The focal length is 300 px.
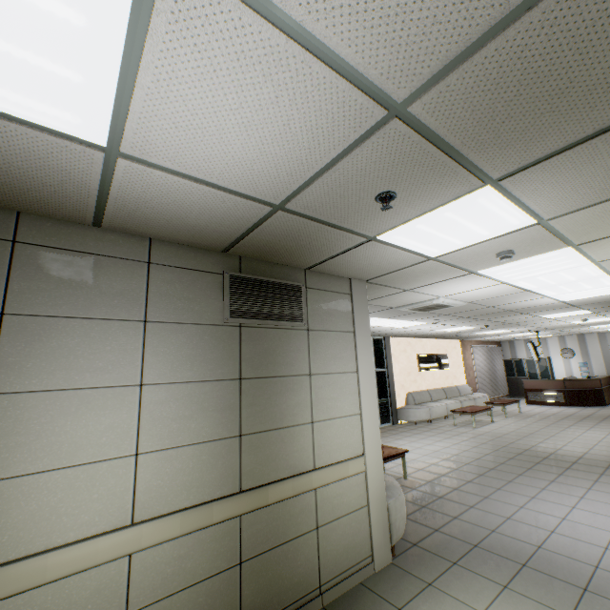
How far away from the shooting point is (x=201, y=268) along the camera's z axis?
9.12 ft

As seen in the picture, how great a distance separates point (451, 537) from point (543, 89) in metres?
4.71

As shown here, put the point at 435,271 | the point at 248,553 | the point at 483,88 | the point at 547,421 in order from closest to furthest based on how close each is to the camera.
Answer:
the point at 483,88
the point at 248,553
the point at 435,271
the point at 547,421

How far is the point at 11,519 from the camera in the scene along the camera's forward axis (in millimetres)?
1779

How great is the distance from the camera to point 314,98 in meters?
1.30

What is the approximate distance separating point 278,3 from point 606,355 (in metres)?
20.9

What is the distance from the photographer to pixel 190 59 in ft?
3.67

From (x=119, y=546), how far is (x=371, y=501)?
2503 mm

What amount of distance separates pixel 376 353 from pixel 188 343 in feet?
32.6

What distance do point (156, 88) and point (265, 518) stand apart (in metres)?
3.13

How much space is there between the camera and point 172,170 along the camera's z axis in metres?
1.73

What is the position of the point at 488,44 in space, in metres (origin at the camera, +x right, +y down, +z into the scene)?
(0.67, -0.95, 1.11)

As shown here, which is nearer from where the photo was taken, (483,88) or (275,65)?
(275,65)

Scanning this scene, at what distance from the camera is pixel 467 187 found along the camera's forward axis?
2.02m

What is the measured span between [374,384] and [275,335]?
1.53 meters

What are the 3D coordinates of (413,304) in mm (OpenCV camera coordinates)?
(2048, -9, 5773)

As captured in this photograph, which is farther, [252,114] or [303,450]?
[303,450]

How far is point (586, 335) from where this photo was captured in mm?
15711

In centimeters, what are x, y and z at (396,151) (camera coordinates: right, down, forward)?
(50, -83, 165)

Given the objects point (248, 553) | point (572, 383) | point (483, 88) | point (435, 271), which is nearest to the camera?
point (483, 88)

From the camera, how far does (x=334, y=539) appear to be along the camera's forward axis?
307 cm

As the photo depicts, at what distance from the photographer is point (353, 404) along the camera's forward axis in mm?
3588

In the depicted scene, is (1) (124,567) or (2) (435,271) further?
(2) (435,271)
